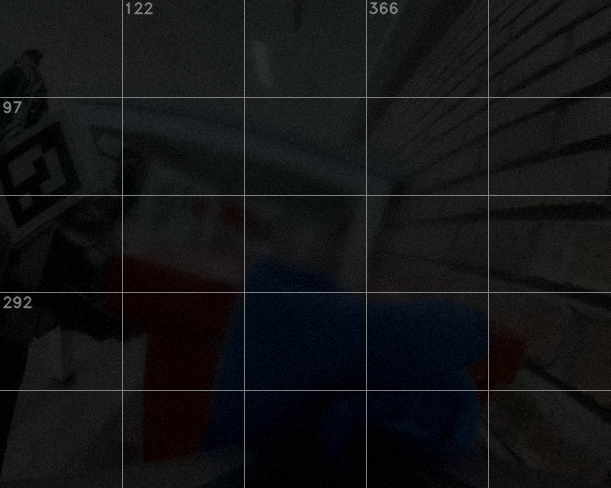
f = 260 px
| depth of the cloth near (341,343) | 3in |
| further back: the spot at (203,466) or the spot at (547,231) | the spot at (547,231) |
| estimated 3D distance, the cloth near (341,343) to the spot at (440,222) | 13in |
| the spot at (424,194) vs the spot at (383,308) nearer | the spot at (383,308) |
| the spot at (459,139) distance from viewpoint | 14in |
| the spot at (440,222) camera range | 14in |
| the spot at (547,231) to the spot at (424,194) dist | 11in |
